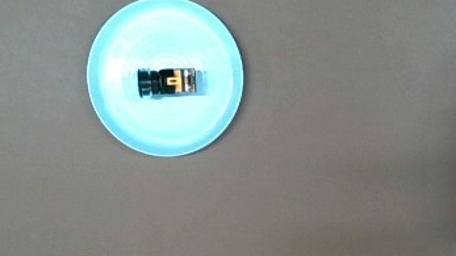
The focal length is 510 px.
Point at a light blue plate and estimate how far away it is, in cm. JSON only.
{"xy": [158, 33], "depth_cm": 60.0}
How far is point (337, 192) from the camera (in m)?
0.640
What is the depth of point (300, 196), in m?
0.642
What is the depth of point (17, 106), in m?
0.627
